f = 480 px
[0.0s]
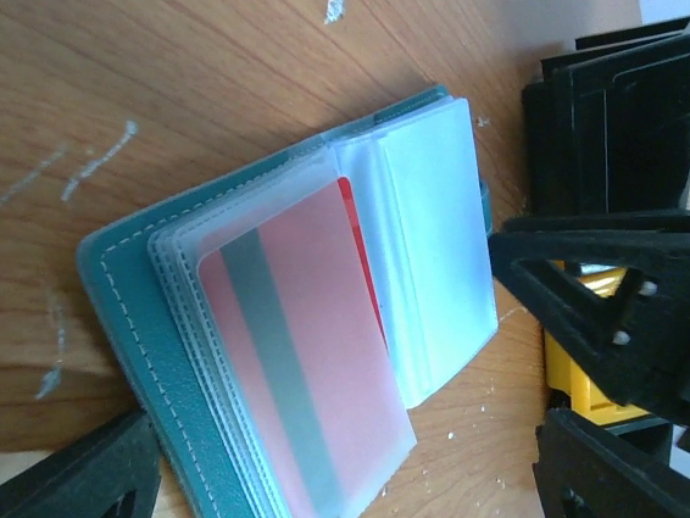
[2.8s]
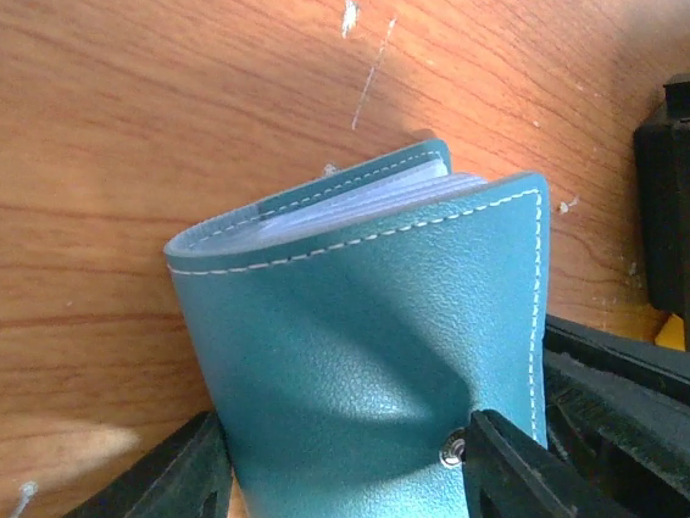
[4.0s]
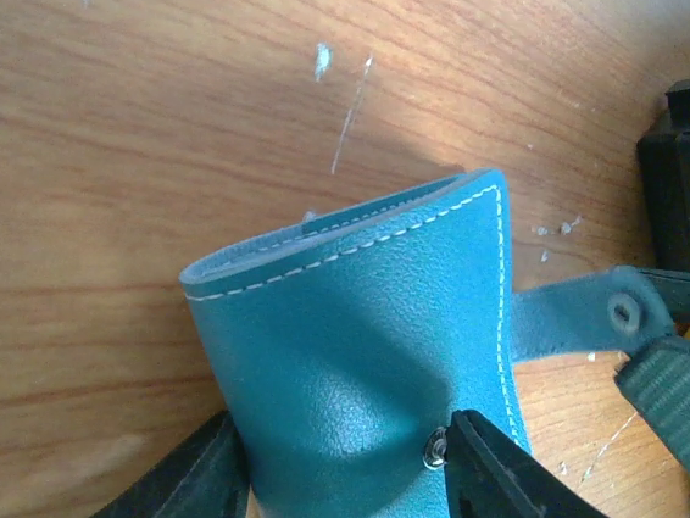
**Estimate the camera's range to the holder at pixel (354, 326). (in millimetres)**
~77 mm.

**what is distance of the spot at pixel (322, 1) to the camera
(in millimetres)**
~103 mm.

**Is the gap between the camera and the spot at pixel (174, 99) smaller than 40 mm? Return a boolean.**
False

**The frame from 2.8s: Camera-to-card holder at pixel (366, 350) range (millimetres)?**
~80 mm.

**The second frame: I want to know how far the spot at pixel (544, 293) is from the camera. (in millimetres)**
~98 mm.

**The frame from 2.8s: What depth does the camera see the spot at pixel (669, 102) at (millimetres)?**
~217 mm.

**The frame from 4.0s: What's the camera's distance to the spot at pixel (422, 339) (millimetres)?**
~84 mm.

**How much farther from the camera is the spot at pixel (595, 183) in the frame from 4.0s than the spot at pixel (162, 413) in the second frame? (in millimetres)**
97 mm.

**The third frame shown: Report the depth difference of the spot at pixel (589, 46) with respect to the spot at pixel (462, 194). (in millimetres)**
~94 mm.

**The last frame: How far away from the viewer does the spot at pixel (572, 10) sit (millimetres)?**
~166 mm.

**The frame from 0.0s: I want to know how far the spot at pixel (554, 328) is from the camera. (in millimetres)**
~195 mm.

